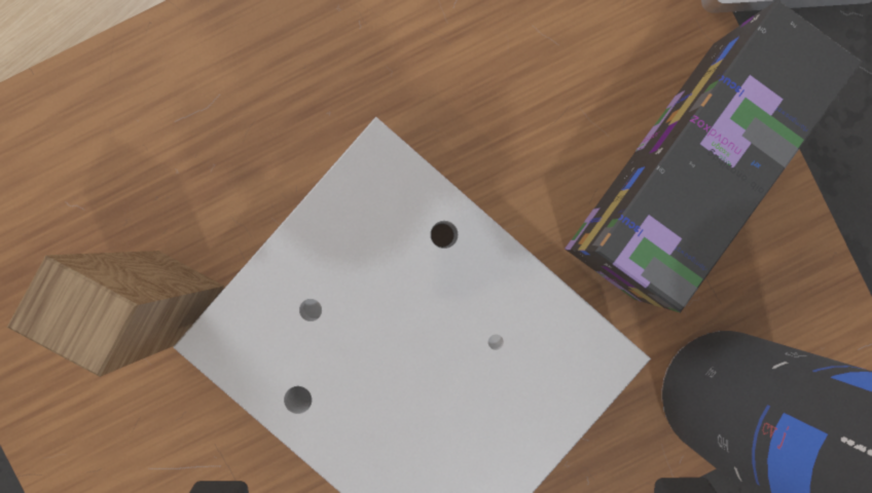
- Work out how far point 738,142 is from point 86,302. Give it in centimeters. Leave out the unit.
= 21
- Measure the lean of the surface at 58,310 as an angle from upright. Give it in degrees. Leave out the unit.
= 90
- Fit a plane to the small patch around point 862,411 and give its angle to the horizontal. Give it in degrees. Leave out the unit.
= 90
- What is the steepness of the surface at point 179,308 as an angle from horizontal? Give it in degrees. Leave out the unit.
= 90
